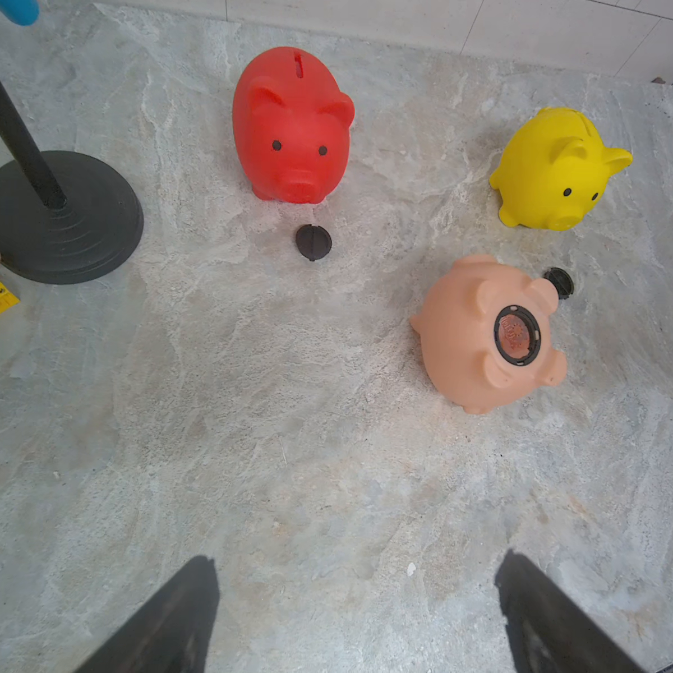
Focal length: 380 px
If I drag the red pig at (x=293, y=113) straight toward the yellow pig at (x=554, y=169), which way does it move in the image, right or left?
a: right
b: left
a: right
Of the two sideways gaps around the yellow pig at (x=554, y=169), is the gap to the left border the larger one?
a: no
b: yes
b: yes
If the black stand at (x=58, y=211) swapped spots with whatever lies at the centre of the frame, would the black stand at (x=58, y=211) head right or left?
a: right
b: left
a: right
